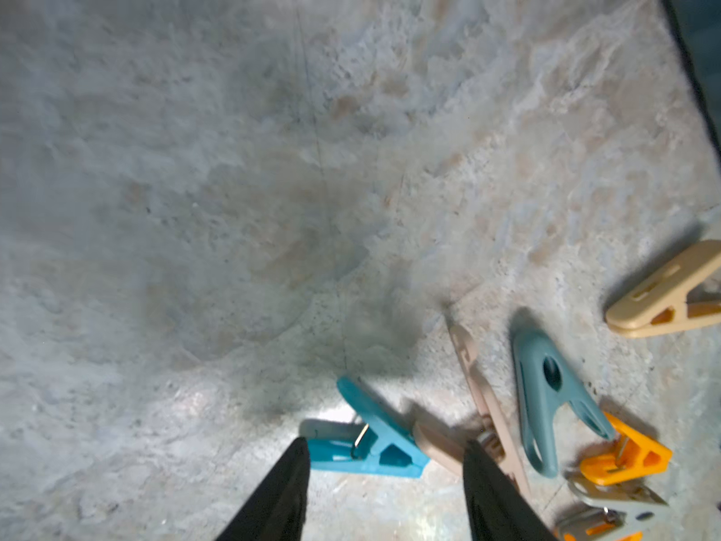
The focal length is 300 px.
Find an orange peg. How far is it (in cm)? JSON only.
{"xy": [639, 457], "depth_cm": 13.8}
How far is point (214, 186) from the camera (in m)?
0.09
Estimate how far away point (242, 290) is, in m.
0.10
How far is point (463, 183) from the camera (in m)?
0.11
